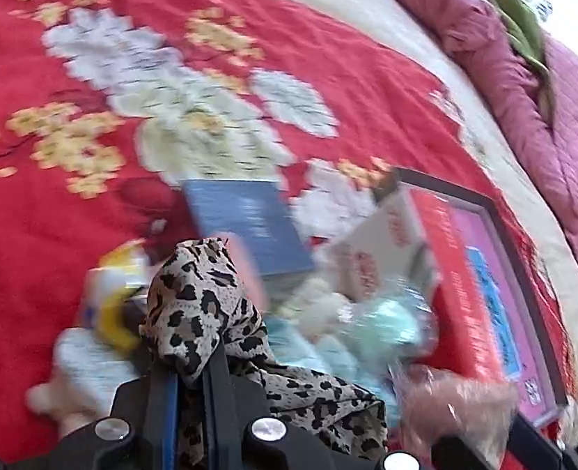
### What's the depth of the surface at x=250, y=452 in this frame? Roughly is fine. Don't use digits.
Seven centimetres.

### What's the depth of the surface at x=301, y=97 in this frame? Roughly is fine. Don't use digits.
Fifty centimetres.

### What's the depth of the surface at x=59, y=84 in this frame? Roughly is fine. Don't use digits.
Thirty-two centimetres.

### What's the depth of the surface at x=289, y=177 in this frame? Roughly is fine. Don't use digits.
Forty centimetres.

### What's the depth of the surface at x=223, y=192 in this frame? Roughly is fine. Don't use digits.
Twenty-seven centimetres.

